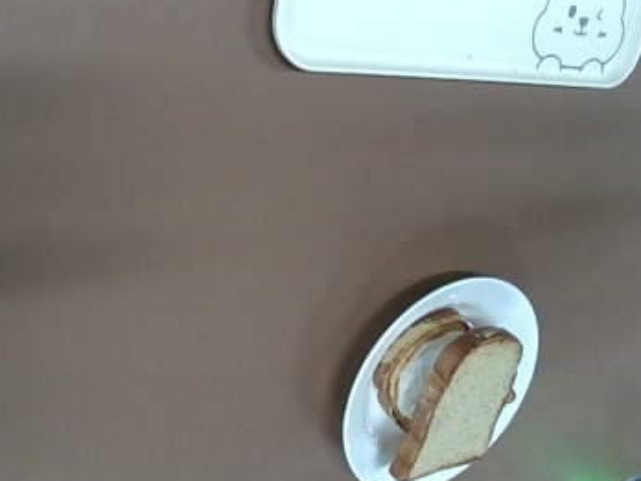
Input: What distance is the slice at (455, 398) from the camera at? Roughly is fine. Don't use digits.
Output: Sixty-two centimetres.
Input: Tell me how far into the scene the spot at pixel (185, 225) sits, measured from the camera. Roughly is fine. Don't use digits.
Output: Forty-nine centimetres.
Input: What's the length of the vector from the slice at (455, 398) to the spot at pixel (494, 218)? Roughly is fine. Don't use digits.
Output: Seventeen centimetres.
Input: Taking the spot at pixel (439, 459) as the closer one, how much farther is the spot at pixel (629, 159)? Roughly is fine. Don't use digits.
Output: Ten centimetres.
